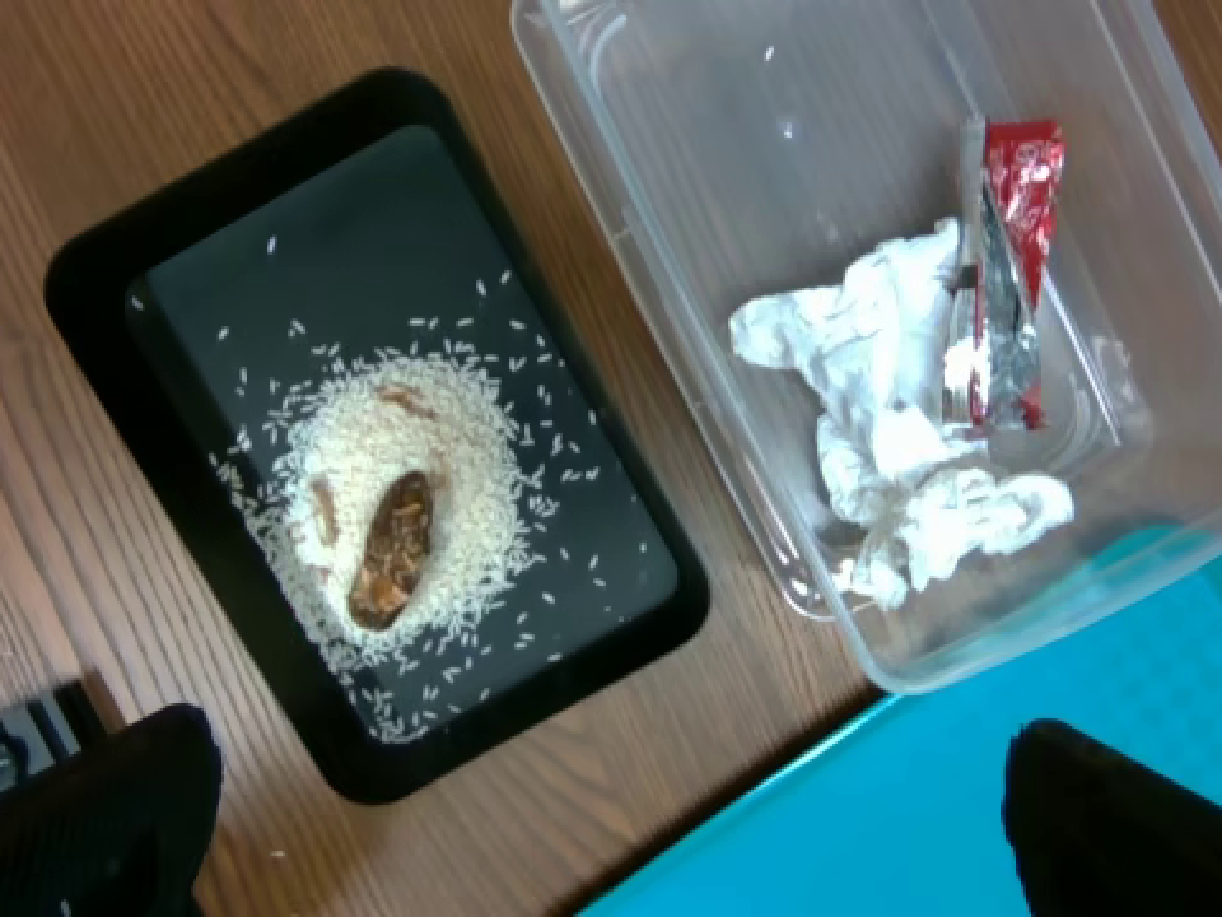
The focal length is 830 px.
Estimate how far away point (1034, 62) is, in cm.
35.1
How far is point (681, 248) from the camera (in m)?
0.378
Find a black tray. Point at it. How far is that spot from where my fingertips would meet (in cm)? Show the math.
Where the fingertips would meet: at (608, 753), depth ≈ 9.5 cm
Black tray: at (355, 187), depth ≈ 36.8 cm
Ahead = object depth − fingertip depth = 36.8 − 9.5 = 27.3 cm
Right of the fingertips ≈ -11.6 cm
Down from the fingertips ≈ -15.6 cm
Total distance = √(ahead² + right² + down²) = √(27.3² + (-11.6)² + (-15.6)²) = 33.5 cm
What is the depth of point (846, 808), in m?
0.399
